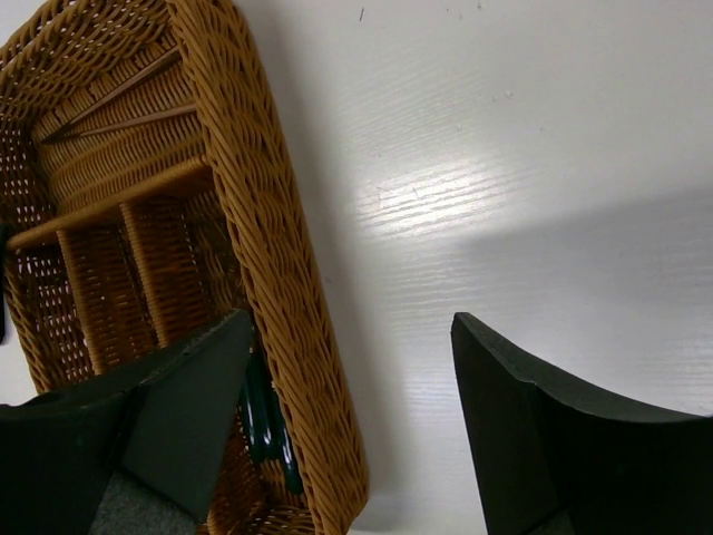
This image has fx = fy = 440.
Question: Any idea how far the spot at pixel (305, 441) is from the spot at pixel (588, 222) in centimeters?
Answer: about 19.0 centimetres

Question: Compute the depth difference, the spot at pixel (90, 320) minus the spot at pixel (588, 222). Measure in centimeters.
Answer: about 12.0 centimetres

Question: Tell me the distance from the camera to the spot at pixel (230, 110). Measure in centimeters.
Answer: about 24.5 centimetres

